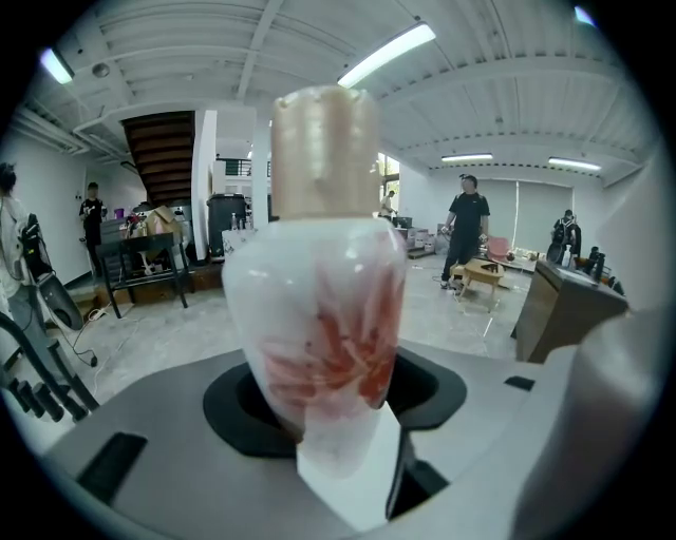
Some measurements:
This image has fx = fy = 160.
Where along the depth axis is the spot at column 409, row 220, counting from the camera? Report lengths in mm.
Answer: ~5136 mm
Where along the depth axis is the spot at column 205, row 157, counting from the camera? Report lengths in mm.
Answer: ~1894 mm
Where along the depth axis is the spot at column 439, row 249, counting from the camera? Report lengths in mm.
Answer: ~4584 mm
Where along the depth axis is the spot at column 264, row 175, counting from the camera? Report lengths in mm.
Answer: ~1972 mm
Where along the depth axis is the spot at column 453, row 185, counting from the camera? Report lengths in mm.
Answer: ~4227 mm
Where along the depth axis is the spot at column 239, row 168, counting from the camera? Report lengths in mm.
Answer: ~5896 mm
